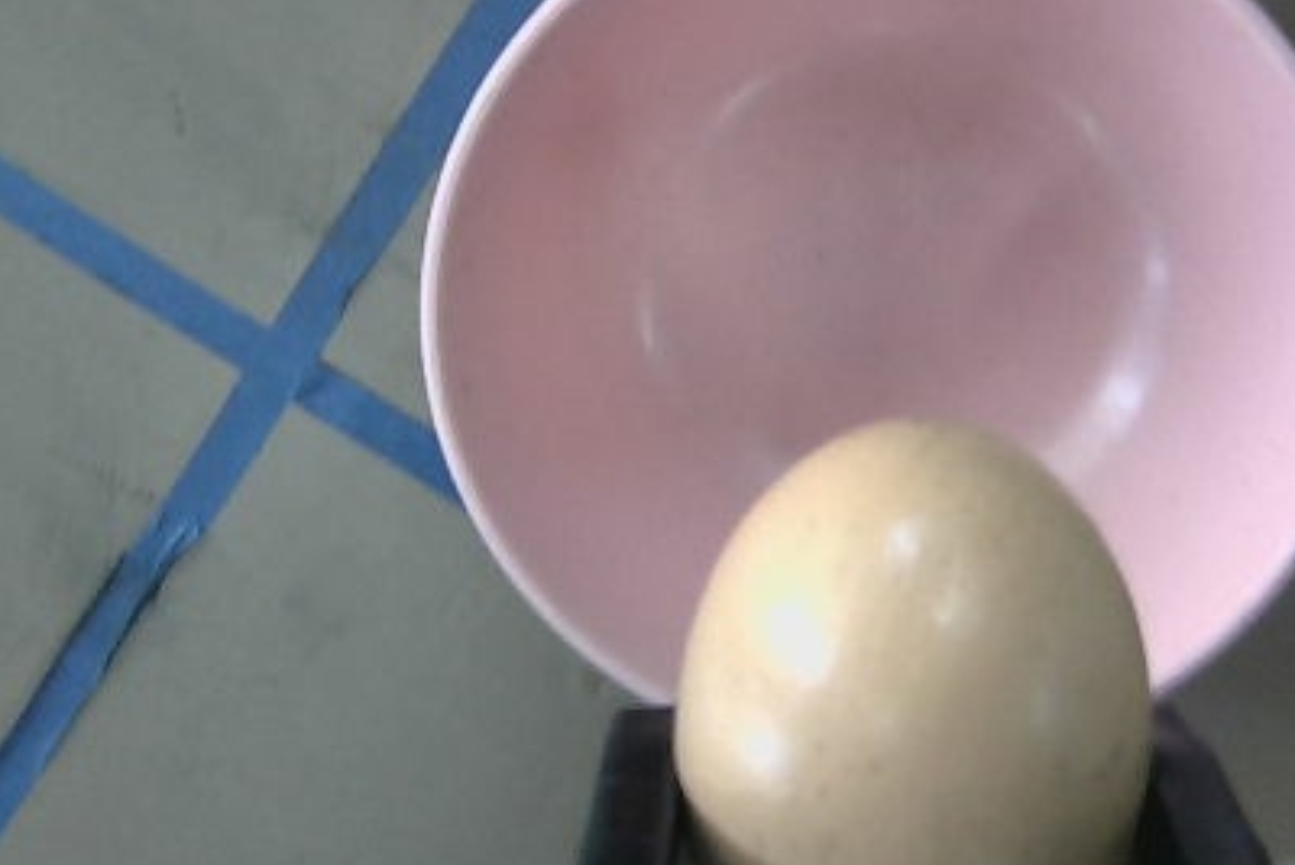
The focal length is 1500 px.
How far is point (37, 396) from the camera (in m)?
0.284
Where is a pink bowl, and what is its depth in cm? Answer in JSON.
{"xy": [888, 131], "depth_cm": 25.2}
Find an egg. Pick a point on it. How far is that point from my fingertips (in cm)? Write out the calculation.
Where the fingertips would meet: pixel (895, 796), depth ≈ 16.0 cm
Egg: pixel (917, 688), depth ≈ 13.4 cm
Forward = object depth − fingertip depth = 13.4 − 16.0 = -2.6 cm
Right of the fingertips ≈ 0.0 cm
Down from the fingertips ≈ -1.9 cm
Distance = √(forward² + right² + down²) = √((-2.6)² + 0.0² + (-1.9)²) = 3.2 cm
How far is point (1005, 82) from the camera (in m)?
0.246
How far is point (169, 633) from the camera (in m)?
0.292
